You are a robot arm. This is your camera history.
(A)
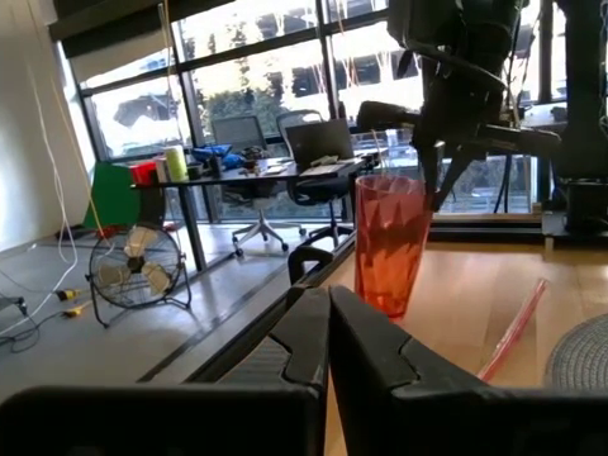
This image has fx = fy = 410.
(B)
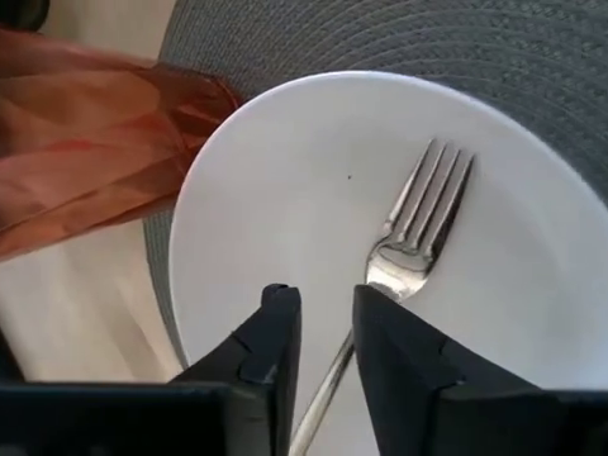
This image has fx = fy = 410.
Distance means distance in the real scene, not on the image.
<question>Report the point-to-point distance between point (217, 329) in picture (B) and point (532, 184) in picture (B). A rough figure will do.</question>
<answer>14 cm</answer>
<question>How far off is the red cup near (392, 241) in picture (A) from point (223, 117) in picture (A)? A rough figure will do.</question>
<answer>390 cm</answer>
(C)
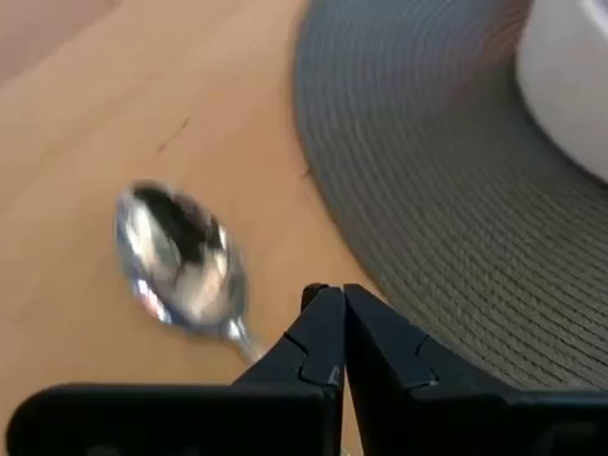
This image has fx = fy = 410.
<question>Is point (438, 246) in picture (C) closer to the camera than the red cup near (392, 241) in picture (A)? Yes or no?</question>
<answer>yes</answer>
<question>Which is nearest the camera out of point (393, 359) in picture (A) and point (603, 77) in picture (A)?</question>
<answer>point (393, 359) in picture (A)</answer>
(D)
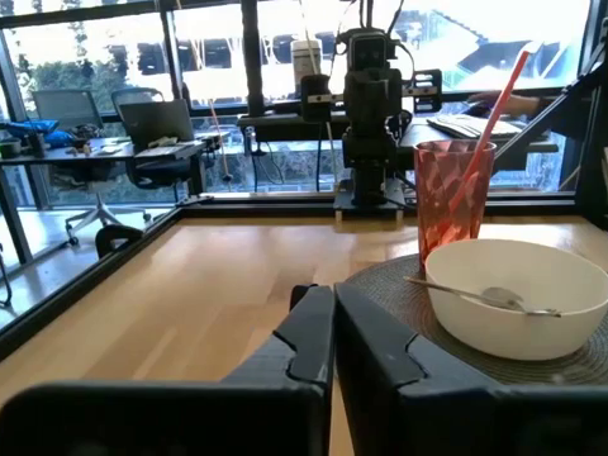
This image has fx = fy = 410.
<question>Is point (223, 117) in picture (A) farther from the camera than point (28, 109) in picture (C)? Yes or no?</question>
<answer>yes</answer>
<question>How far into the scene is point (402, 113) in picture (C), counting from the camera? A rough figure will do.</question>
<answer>21 cm</answer>
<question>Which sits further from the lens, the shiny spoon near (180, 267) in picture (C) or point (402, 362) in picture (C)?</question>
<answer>the shiny spoon near (180, 267) in picture (C)</answer>
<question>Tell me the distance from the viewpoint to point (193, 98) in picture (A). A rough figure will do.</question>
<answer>418 cm</answer>
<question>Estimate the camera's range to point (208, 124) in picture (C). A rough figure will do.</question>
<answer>19 cm</answer>
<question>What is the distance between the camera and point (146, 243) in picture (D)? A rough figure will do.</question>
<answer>69 cm</answer>
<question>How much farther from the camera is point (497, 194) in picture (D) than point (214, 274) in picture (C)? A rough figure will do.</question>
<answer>63 cm</answer>
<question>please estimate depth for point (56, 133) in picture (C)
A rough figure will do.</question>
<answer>17 cm</answer>
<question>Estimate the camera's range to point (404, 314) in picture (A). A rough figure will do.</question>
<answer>51 cm</answer>
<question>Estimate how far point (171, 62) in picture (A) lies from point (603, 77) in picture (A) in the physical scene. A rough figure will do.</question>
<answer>421 cm</answer>
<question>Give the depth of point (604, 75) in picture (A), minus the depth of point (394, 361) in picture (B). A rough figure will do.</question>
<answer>49 cm</answer>
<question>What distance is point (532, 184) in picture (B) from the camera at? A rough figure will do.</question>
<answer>13 cm</answer>
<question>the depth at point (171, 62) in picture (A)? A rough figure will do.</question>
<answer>410 cm</answer>
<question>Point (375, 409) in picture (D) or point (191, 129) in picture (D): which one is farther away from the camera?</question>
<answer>point (191, 129) in picture (D)</answer>
